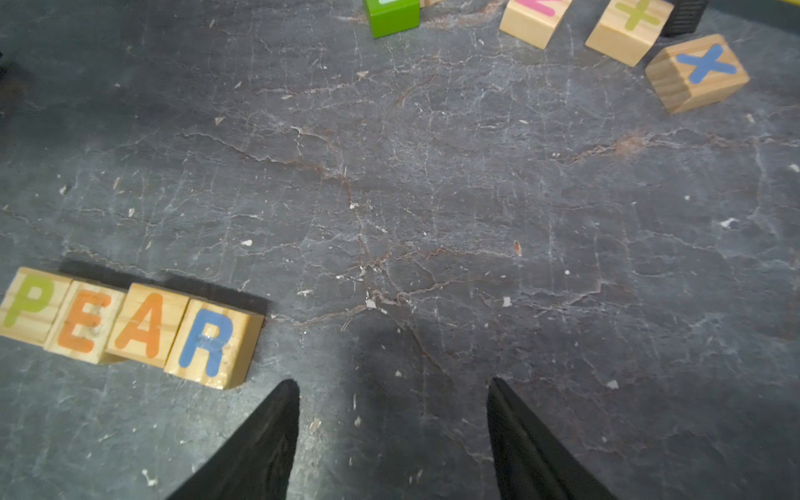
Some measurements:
To center on the light-wood letter block at column 154, row 308, the arm must translate left.
The axial distance from the jaws to the light-wood letter block at column 154, row 308 is 38 millimeters.
